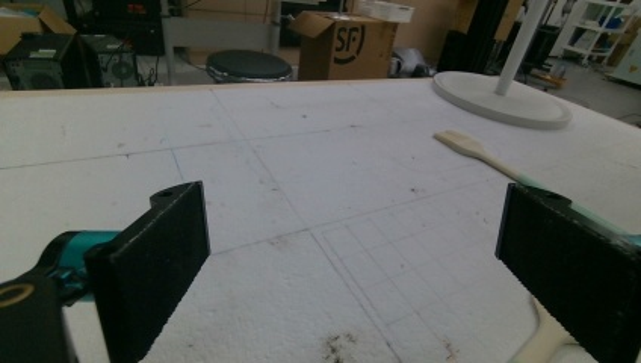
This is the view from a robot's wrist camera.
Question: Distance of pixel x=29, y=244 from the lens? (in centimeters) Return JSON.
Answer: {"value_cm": 17.8}

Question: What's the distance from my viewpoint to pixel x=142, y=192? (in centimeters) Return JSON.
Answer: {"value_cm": 22.5}

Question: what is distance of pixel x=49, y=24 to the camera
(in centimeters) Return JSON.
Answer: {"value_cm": 186.7}

